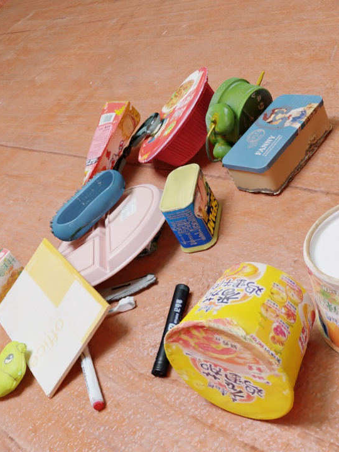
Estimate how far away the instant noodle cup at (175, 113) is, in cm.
97.9
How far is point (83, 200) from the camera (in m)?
0.865
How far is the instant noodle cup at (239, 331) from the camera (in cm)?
59.4
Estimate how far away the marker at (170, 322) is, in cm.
72.2
